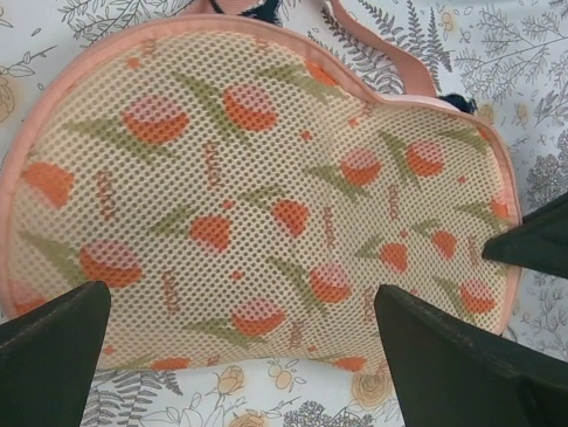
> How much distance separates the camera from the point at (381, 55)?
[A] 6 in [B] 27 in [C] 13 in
[C]
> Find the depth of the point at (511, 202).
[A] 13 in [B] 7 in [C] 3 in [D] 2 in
[A]
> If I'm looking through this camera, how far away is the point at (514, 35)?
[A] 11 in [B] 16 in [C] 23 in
[B]
